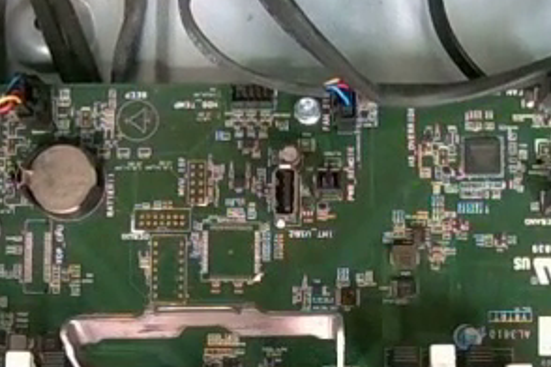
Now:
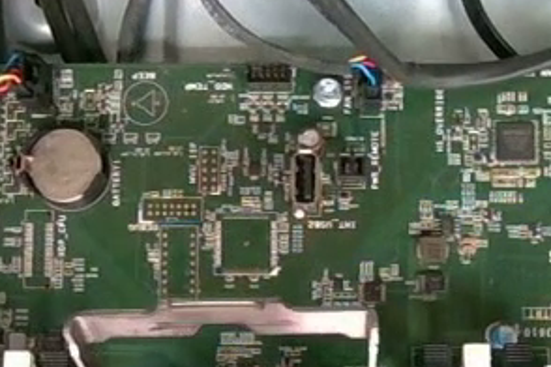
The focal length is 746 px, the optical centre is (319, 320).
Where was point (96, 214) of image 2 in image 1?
[91, 224]
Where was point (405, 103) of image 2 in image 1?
[379, 121]
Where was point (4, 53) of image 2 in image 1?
[6, 74]
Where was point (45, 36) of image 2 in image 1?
[44, 57]
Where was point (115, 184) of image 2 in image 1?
[109, 196]
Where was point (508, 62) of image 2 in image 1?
[476, 82]
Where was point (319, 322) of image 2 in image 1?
[298, 325]
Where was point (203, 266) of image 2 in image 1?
[191, 273]
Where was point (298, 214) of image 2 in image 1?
[280, 224]
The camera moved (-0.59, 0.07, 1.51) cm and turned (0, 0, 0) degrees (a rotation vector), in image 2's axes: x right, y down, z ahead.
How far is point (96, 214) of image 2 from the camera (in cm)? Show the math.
Match in image 1: (91, 224)
Lens distortion: small
With the camera's turn undone = (91, 224) rotated by (0, 0, 0) degrees = (91, 224)
Shift in y = 224 − 214 = 10 px
Pixels from centre = 224 − 320 = -96 px
Depth = (focal length × move down − pixels from centre × move ahead) / shift = (746 × 0.07 − (-96) × 1.51) / 10 = (52.22 − (-144.96)) / 10 = 197.18 / 10 = 19.7 cm
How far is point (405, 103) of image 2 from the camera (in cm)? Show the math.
Match in image 1: (379, 121)
Lens distortion: small
With the camera's turn undone = (379, 121) rotated by (0, 0, 0) degrees = (379, 121)
Shift in x = 379 − 405 = -26 px
Pixels from centre = 379 − 319 = 60 px
Depth = (focal length × move right − pixels from centre × move ahead) / shift = (746 × (-0.59) − 60 × 1.51) / (-26) = (-440.14 − 90.6) / (-26) = -530.74 / (-26) = 20.4 cm
